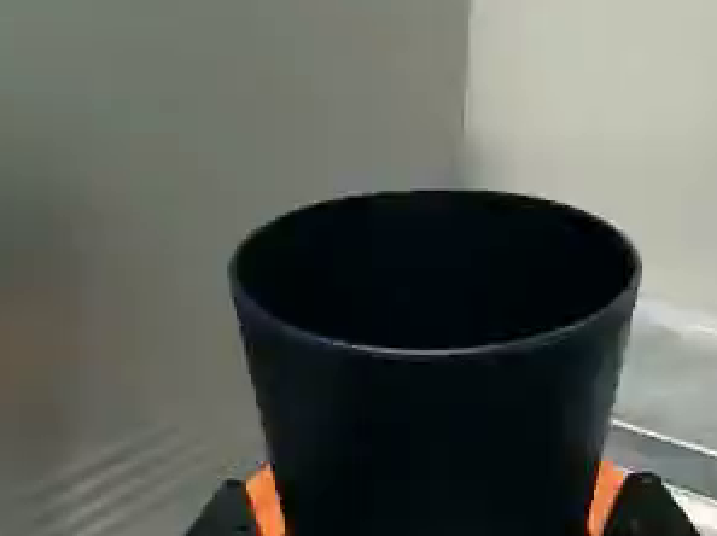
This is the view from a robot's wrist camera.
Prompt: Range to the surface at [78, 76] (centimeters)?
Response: ~20 centimeters

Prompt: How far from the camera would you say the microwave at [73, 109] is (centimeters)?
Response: ~20 centimeters

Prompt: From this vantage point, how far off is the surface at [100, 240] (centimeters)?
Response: ~21 centimeters

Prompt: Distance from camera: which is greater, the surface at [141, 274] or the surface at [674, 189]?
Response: the surface at [674, 189]

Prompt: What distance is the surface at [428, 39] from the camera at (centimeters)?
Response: ~32 centimeters

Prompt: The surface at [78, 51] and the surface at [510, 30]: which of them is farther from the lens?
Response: the surface at [510, 30]

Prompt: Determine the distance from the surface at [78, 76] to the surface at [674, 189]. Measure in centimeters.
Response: ~32 centimeters

